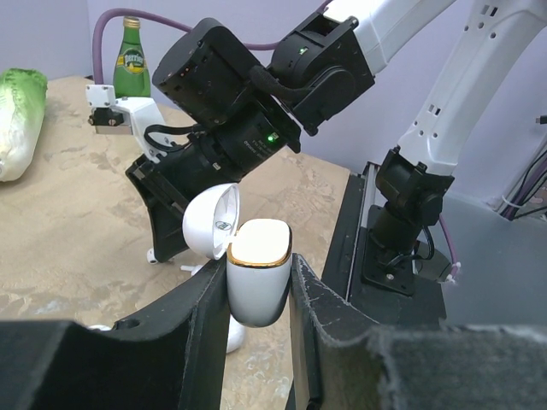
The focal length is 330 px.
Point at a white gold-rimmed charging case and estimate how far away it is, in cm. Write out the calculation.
Position in the image: (257, 281)
Opposite edges: (208, 188), (283, 306)
Size in pixels = √((283 − 208)² + (306 − 188)²) = 140 px
Actual size ≈ 5.1 cm
Distance from the camera = focal length × actual size / size in pixels = 330 × 5.1 / 140 = 12.0 cm
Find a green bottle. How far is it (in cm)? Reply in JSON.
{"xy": [132, 76], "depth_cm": 60.9}
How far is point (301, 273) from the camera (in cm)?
11.4
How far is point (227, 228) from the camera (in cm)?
12.8
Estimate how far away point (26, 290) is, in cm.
32.2
